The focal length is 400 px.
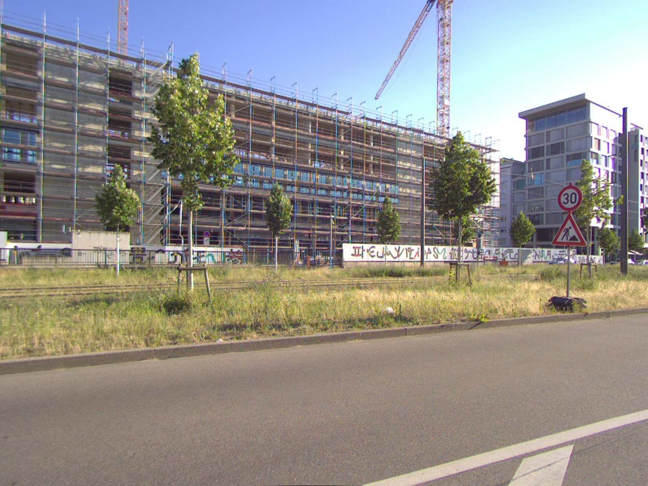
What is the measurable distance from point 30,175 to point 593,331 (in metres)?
47.3

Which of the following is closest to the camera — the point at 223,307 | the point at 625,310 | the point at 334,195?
the point at 223,307

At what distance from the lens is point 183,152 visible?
9.85 metres

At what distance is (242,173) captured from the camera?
46619 mm

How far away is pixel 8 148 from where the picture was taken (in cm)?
3616

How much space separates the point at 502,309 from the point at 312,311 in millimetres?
4099

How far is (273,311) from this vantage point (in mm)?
8088

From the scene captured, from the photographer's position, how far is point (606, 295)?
34.3 ft

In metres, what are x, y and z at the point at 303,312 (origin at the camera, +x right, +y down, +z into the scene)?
(-0.42, 1.34, 8.04)

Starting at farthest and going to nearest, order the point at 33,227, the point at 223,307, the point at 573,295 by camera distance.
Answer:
the point at 33,227, the point at 573,295, the point at 223,307

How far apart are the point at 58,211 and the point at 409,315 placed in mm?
40132

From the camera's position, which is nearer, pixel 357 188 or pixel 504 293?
pixel 504 293

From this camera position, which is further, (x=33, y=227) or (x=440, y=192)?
(x=33, y=227)

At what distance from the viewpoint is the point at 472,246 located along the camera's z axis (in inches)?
2393

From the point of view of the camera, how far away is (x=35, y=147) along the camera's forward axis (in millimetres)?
35937

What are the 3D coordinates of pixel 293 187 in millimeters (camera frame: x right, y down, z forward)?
(-3894, -6788, 50618)

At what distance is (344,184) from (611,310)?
4670 cm

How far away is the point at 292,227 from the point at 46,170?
1019 inches

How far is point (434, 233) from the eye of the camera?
6701cm

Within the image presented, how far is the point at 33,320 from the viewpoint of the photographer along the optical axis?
272 inches

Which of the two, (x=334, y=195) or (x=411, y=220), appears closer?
(x=334, y=195)

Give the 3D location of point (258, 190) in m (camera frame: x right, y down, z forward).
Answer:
(-7.72, -5.96, 47.09)

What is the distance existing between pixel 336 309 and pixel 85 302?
627 cm
